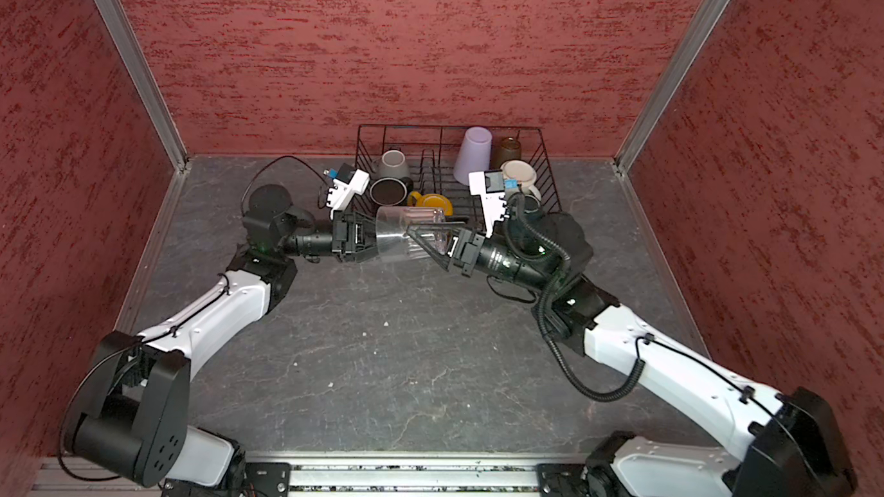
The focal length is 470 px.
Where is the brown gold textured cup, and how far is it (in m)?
(510, 148), 1.129 m
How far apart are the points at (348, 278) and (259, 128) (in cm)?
47.2
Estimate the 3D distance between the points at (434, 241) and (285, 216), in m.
0.21
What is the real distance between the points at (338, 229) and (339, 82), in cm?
53.3
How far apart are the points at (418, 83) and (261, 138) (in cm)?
44.3
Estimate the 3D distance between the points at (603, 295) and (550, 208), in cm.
46.1
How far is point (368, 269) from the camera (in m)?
1.02
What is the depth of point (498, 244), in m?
0.63
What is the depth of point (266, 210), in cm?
62.0
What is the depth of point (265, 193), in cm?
63.9
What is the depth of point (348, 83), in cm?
109.1
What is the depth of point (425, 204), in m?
0.98
